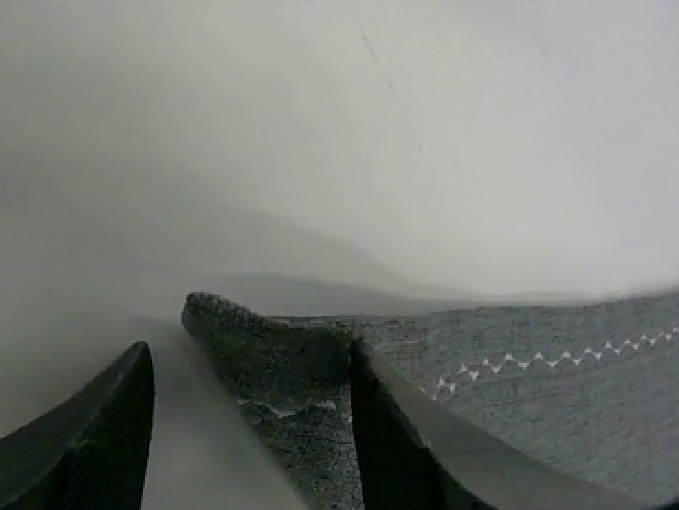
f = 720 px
How far back from the lens is point [443, 28] (cm)? Answer: Somewhere near 25.8 cm.
Depth to point [356, 162], please. [cm] Answer: 21.3 cm or so.
What's the camera depth reading for point [358, 166] (cm)? Answer: 21.3 cm from the camera.
How much deeper does point [538, 268] sit in the image than point [10, 169] (cm)? Answer: 16.5 cm more distance.
